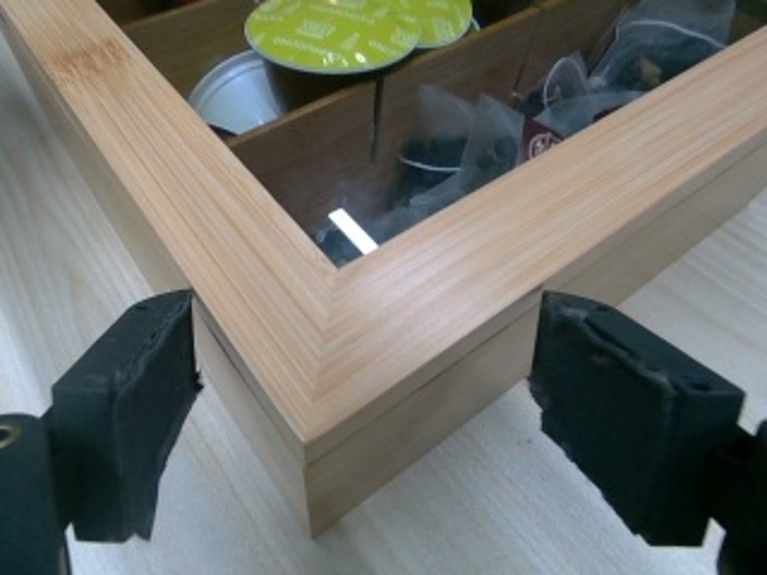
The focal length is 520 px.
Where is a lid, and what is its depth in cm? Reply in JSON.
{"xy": [324, 37], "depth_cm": 15.2}
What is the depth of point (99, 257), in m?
0.210
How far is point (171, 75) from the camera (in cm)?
18.5
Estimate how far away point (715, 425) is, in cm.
6.3
